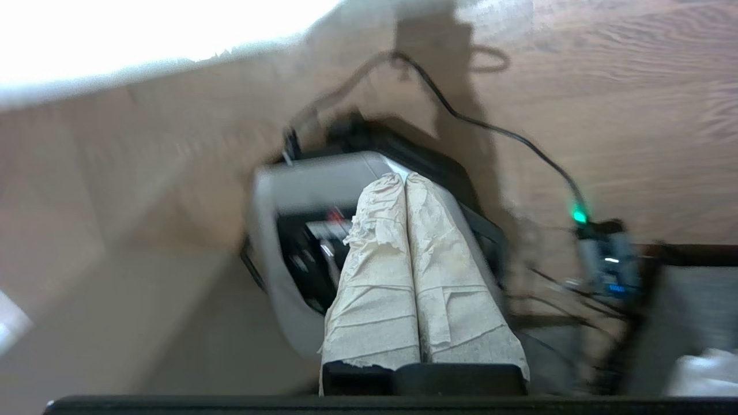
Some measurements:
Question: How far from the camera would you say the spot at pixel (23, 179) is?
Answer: 133.8 centimeters.

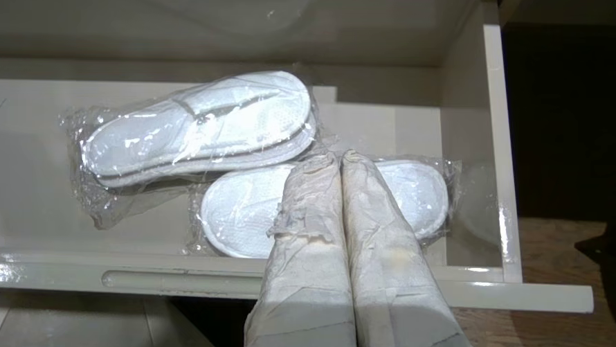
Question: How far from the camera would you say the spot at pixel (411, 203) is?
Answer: 45.9 centimeters.

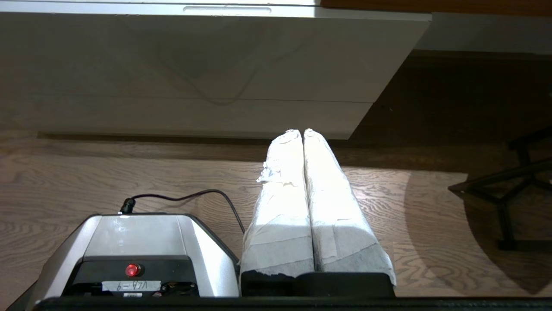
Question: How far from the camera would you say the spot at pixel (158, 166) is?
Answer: 91.7 centimeters.

